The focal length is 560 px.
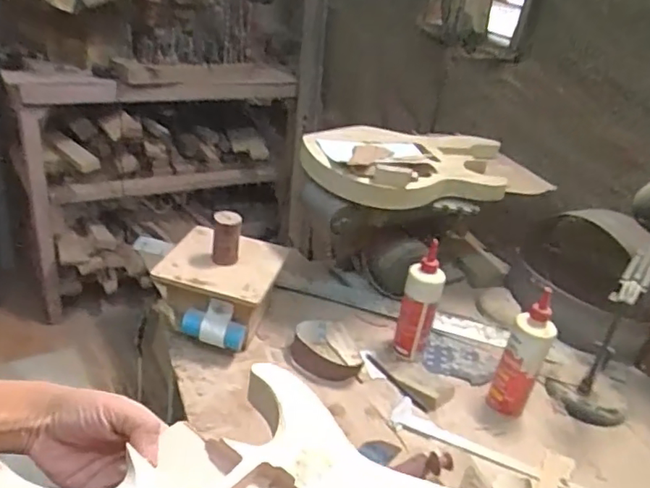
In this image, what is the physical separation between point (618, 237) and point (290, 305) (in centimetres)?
71.2

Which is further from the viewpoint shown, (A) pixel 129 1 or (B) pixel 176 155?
(B) pixel 176 155

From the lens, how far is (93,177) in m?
1.76

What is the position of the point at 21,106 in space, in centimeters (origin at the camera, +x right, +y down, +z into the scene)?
(-87.9, -39.7, 162.4)

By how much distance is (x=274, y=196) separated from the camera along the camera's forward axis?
221.9 centimetres

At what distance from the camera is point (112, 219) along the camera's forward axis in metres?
2.03

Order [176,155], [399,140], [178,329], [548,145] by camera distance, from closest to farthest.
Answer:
[178,329]
[399,140]
[548,145]
[176,155]

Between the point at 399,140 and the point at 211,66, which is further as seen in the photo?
the point at 211,66

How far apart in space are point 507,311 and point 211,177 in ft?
4.19

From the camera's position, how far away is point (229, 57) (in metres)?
1.89

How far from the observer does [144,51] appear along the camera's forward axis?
171.0cm

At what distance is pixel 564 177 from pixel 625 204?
15.5cm

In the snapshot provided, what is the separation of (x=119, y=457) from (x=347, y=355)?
2.004 ft

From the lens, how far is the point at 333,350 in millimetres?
1050

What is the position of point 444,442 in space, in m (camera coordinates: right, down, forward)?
(0.189, 0.316, 0.892)

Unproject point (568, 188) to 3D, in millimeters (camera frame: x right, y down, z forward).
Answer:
(567, -129, 1306)

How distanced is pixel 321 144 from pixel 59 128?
112.0 centimetres

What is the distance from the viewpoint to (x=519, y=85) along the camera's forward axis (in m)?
1.44

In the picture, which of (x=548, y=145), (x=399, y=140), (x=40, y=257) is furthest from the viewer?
(x=40, y=257)

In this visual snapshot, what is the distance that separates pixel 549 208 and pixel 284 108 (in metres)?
1.08

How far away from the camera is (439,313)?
1.19 metres

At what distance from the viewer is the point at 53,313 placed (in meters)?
1.97
